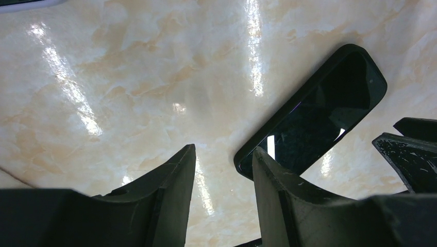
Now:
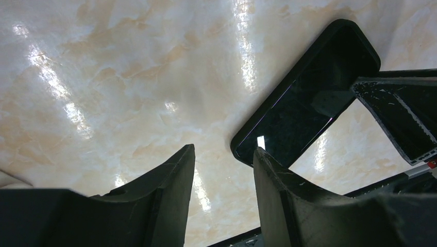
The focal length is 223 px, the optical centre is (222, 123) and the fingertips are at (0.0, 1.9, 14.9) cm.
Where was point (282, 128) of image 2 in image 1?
[285, 146]
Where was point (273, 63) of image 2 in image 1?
[278, 83]
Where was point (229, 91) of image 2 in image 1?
[234, 109]
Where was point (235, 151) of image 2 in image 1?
[238, 165]
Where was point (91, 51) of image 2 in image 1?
[104, 71]
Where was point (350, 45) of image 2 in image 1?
[356, 68]
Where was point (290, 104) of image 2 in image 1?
[295, 123]
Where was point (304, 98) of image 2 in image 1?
[309, 119]
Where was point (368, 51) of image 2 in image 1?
[375, 74]
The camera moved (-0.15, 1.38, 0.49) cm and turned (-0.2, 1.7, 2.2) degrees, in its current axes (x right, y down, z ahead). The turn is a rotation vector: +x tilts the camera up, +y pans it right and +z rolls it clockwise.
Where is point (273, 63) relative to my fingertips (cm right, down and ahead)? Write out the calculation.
Match in image 1: (278, 83)
Lens distortion: small
Corrected for the turn = (278, 83) rotated by (0.2, -1.7, -2.2) degrees = (269, 80)
Shift in y = 80 − 63 = 17 px
Pixels from centre = 80 − 123 = -43 px
Depth = (focal length × move down − pixels from centre × move ahead) / shift = (223 × 1.38 − (-43) × 0.49) / 17 = (307.74 − (-21.07)) / 17 = 328.81 / 17 = 19.3 cm
Right of the camera = (x − centre x) × depth / focal length = (273 − 222) × 19.3 / 223 = 4.4 cm
Down from the camera = (y − centre y) × depth / focal length = (63 − 123) × 19.3 / 223 = -5.2 cm
Offset = (right, down, depth) − fingertips = (4.4, -5.2, 19.3) − (0.0, 1.9, 14.9) = (4.4, -7.1, 4.4) cm
Is that point where the fingertips would close? no
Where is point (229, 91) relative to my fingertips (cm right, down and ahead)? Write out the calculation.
Match in image 1: (234, 109)
Lens distortion: small
Corrected for the turn = (234, 109) rotated by (0.2, -1.7, -2.2) degrees = (227, 108)
Shift in y = 108 − 91 = 17 px
Pixels from centre = 108 − 123 = -15 px
Depth = (focal length × move down − pixels from centre × move ahead) / shift = (223 × 1.38 − (-15) × 0.49) / 17 = (307.74 − (-7.35)) / 17 = 315.09 / 17 = 18.5 cm
Right of the camera = (x − centre x) × depth / focal length = (229 − 222) × 18.5 / 223 = 0.6 cm
Down from the camera = (y − centre y) × depth / focal length = (91 − 123) × 18.5 / 223 = -2.7 cm
Offset = (right, down, depth) − fingertips = (0.6, -2.7, 18.5) − (0.0, 1.9, 14.9) = (0.6, -4.6, 3.6) cm
Is that point where the fingertips would close? no
